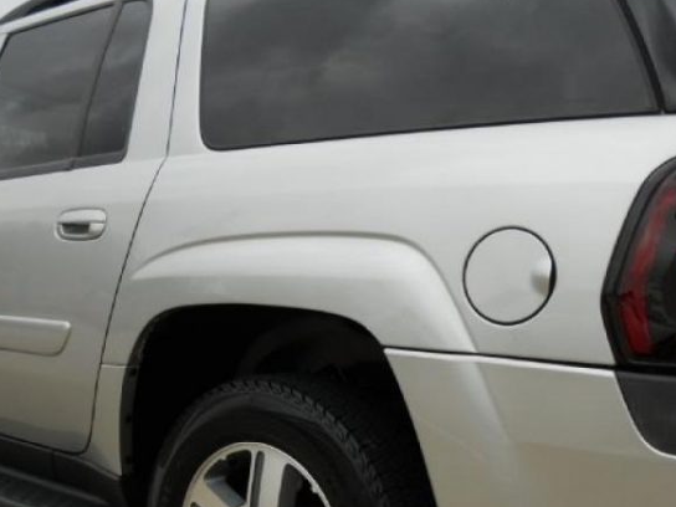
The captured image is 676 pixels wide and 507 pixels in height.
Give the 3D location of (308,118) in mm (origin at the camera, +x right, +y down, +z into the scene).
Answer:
(-70, -315, 2182)

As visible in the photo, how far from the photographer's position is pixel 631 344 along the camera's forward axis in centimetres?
162

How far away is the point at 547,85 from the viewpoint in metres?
1.84

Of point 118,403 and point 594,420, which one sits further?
point 118,403

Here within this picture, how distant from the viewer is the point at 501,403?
1.72m

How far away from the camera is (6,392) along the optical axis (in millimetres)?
2723

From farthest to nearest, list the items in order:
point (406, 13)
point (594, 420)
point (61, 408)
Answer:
1. point (61, 408)
2. point (406, 13)
3. point (594, 420)

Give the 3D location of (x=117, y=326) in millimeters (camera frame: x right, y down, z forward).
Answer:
(-573, 189, 2363)

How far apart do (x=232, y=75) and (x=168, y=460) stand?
1000mm

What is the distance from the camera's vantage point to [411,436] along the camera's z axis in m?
2.01

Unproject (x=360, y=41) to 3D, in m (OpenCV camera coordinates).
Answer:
(0.05, -0.49, 2.17)

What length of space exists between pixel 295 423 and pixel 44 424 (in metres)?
1.02

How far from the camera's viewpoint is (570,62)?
183 cm

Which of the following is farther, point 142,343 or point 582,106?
point 142,343

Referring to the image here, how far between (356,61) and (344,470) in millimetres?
928

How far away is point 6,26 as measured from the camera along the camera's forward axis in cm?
325

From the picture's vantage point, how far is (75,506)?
249 centimetres

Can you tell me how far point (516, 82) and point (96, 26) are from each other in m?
1.54

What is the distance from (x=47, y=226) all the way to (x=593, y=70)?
1.55 meters

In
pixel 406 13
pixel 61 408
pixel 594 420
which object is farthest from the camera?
pixel 61 408

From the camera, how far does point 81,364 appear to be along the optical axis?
2.47m

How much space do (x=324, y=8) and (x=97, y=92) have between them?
825mm
